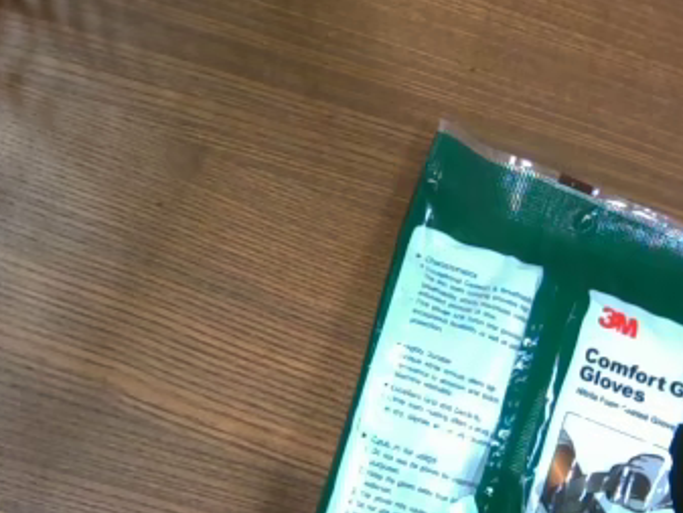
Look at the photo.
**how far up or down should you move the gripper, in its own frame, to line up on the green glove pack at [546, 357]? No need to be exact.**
8 cm down.

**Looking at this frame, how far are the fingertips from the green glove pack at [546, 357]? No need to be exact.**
17 cm.

